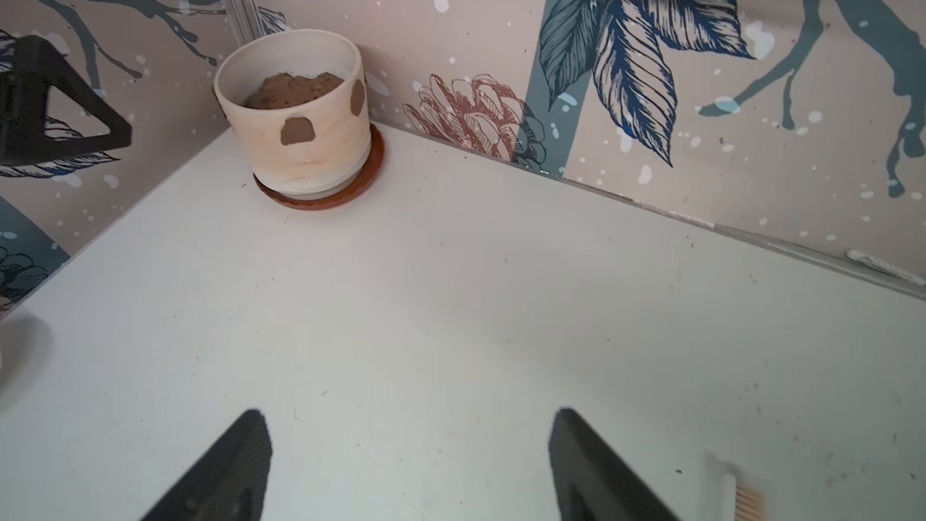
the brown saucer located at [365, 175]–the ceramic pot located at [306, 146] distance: 12.7 cm
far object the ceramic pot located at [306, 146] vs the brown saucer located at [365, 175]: the brown saucer
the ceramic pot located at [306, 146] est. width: 18.4 cm
